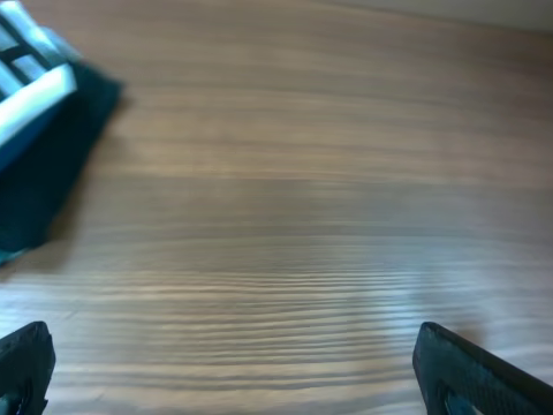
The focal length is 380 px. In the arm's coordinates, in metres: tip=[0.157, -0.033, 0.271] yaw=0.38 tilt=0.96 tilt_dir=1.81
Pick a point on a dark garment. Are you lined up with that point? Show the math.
Dark garment: at (4, 214)
Going straight down, the gripper lands at: (176, 387)
Offset right in the picture ≈ -0.163 m
Offset up in the picture ≈ 0.131 m
Picture right, in the arm's axes = (cos(yaw), sin(yaw)) = (cos(0.38), sin(0.38)) = (0.929, 0.371)
Picture up, in the arm's axes = (-sin(yaw), cos(yaw)) = (-0.371, 0.929)
Move = offset right × picture right + offset up × picture up = -0.163 × (0.929, 0.371) + 0.131 × (-0.371, 0.929) = (-0.200, 0.061) m
New position = tip + move = (0.157, -0.033) + (-0.200, 0.061) = (-0.043, 0.028) m
Length of the move = √((-0.200)² + 0.061²) = 0.209 m
Lined up (within 0.02 m)? 0.209 ≥ 0.02, so no
